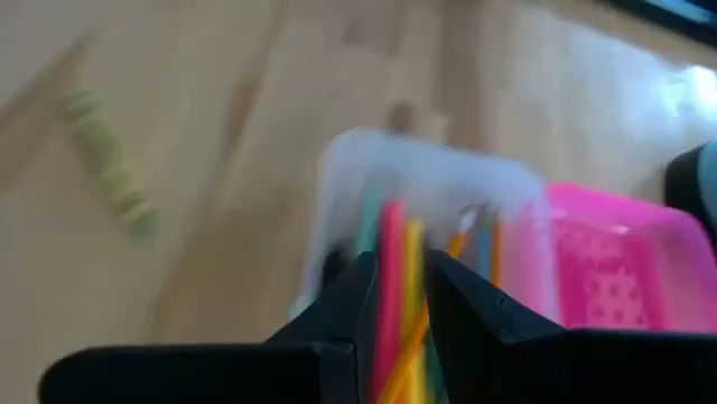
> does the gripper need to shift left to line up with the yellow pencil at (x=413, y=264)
no
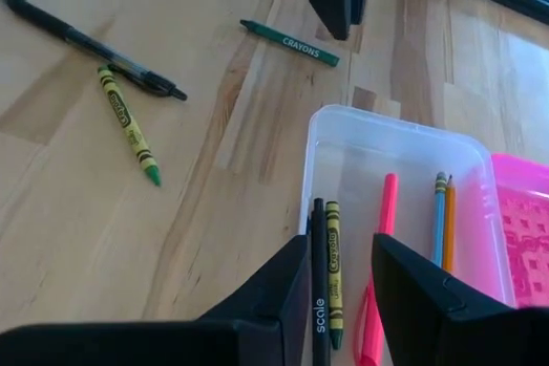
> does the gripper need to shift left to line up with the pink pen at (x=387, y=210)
no
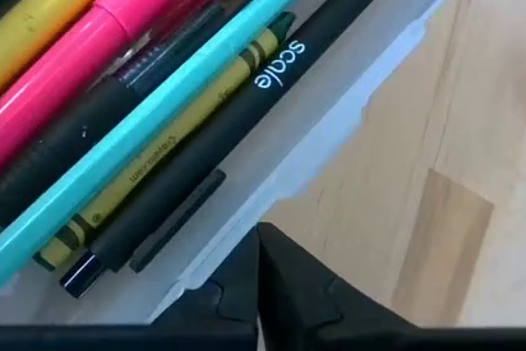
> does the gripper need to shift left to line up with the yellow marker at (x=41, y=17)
yes
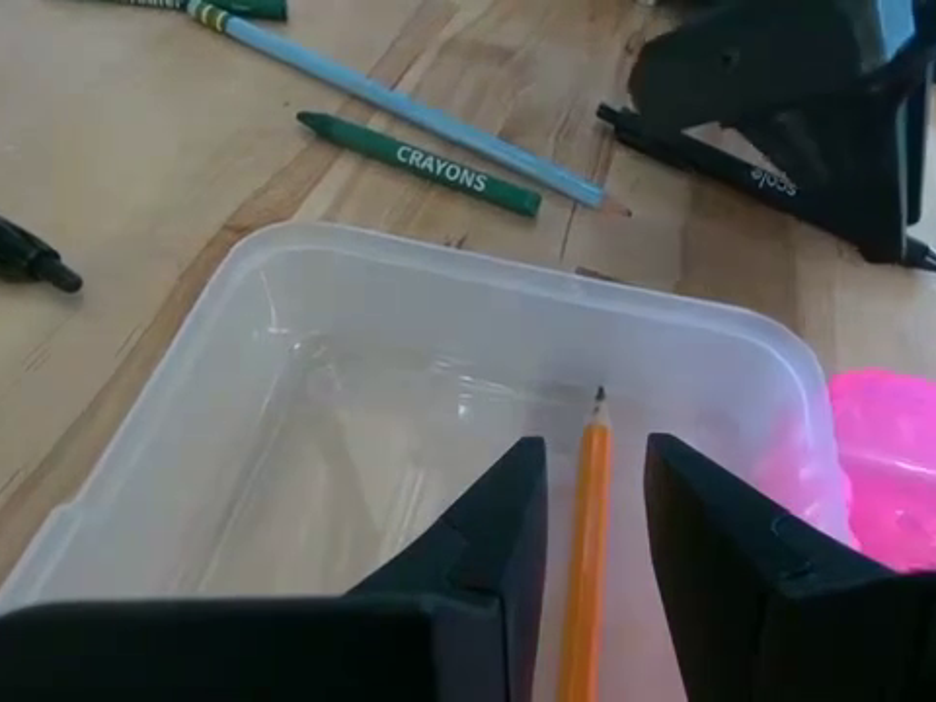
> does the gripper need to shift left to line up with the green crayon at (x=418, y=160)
yes
